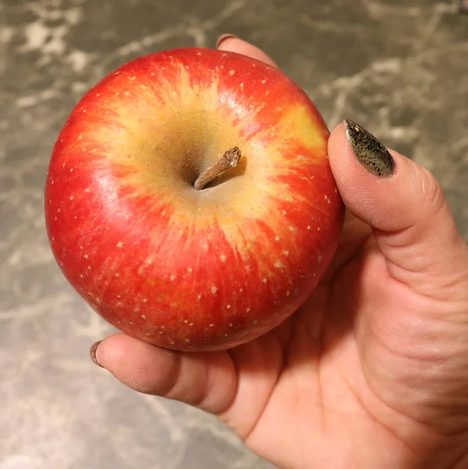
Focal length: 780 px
Jaw opening for the apple stem? Roughly is fine.
Answer:
3 mm
Tell me how wide the apple at (192, 198) is. Roughly is fine.
Answer:
78 mm
What's the depth of the apple at (192, 198) in this frame? Roughly is fine.
Answer:
206 mm
